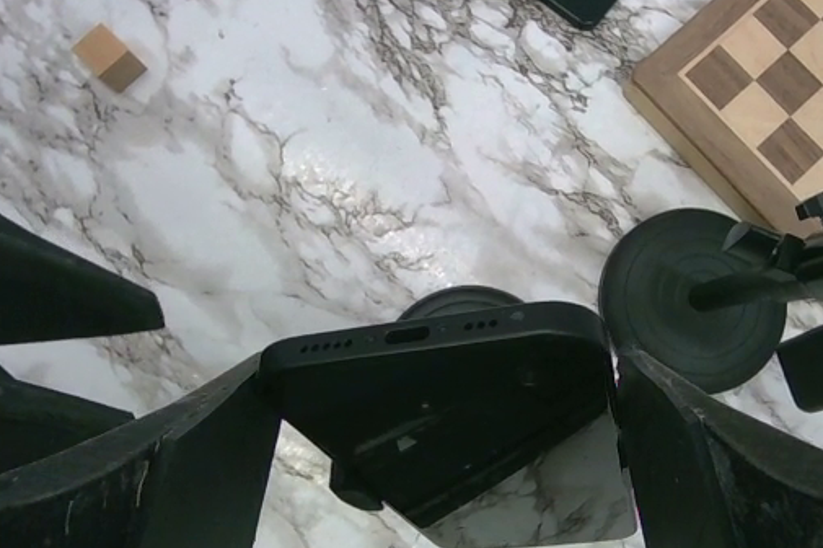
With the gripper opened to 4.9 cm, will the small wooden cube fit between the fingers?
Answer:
yep
